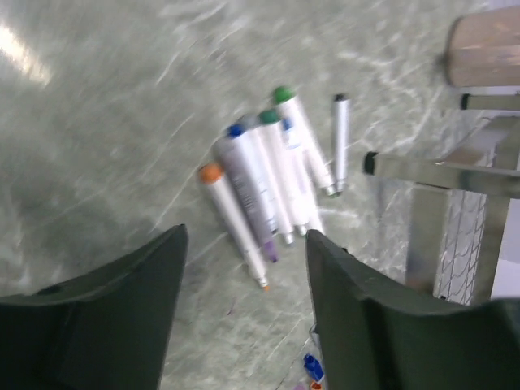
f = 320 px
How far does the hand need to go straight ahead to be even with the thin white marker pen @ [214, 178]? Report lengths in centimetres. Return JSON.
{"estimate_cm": 4.8}
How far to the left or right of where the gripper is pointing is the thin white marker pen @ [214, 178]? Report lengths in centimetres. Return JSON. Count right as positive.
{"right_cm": -2.1}
